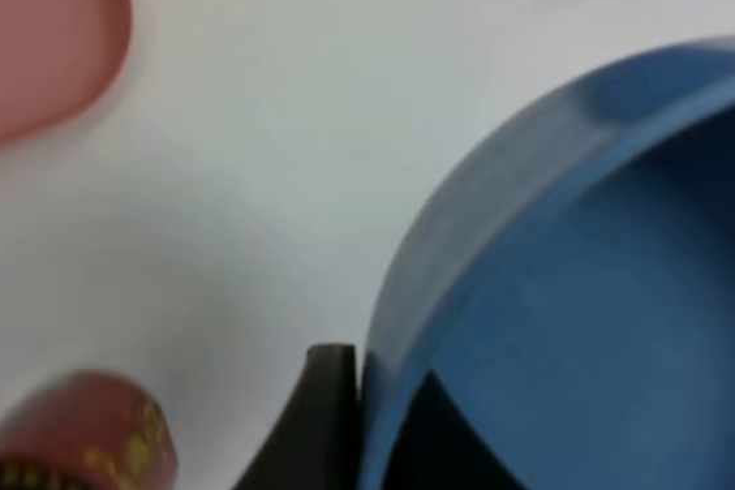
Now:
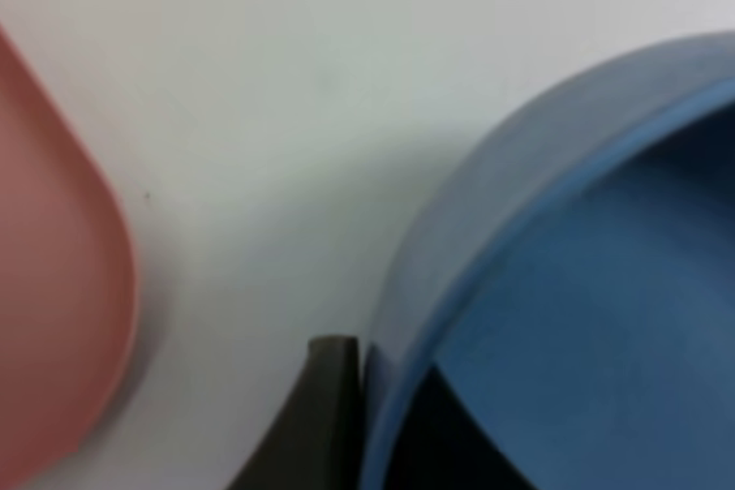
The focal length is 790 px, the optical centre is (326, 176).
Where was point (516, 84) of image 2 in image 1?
out of view
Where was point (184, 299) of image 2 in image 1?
[146, 60]
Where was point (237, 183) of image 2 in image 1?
[190, 5]
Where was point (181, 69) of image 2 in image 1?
out of view
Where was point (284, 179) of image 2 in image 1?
[216, 10]
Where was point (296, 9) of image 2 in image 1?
out of view
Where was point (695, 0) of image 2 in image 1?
out of view
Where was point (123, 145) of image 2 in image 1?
out of view
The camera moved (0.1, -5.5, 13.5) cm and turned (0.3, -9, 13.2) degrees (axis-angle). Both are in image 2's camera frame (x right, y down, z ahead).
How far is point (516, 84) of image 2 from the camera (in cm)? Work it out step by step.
Match in image 1: out of view, so can't triangulate
Depth by eye ≈ 16.2 cm
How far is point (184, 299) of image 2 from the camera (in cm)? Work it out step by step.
Match in image 1: (146, 60)
Lens distortion: small
Corrected for the turn = (146, 60) rotated by (-0.3, 9, -13.2) degrees = (252, 96)
Shift in y = 96 − 299 = -203 px
Pixels from centre = 96 − 176 = -80 px
Depth = (focal length × move down − pixels from centre × move ahead) / shift = (790 × (-5.5) − (-80) × 13.5) / (-203) = (-4345 − (-1080)) / (-203) = -3265 / (-203) = 16.1 cm
